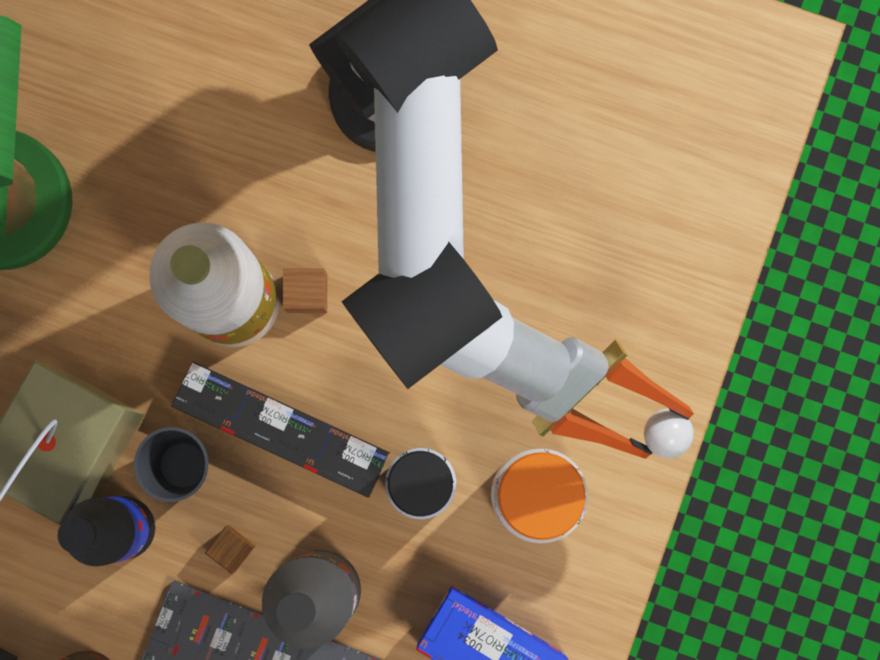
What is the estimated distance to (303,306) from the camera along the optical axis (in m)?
1.728

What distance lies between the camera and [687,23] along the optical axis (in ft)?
5.896

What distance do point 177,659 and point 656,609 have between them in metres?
0.925

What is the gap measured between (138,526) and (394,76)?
0.547 m

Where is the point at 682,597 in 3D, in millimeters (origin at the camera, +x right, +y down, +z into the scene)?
(326, 360, 2489)

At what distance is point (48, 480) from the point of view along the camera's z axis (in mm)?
1652

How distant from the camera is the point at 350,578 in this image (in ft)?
5.389

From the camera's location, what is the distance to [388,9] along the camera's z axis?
4.370 feet

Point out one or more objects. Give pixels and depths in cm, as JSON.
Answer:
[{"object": "block", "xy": [229, 549], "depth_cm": 172.6}]

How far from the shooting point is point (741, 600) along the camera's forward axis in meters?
2.489

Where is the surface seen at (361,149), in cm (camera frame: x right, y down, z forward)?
(-7.5, -17.5, 178.8)

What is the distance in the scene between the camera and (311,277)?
173.0 cm

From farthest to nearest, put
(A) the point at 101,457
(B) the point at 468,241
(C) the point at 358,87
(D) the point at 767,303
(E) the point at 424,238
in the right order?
(D) the point at 767,303 > (B) the point at 468,241 > (A) the point at 101,457 > (C) the point at 358,87 > (E) the point at 424,238

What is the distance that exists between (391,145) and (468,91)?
46.3cm

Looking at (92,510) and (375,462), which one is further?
(375,462)

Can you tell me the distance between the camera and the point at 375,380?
1.770 meters

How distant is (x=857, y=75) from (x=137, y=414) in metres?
1.259

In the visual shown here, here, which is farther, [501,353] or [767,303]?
[767,303]
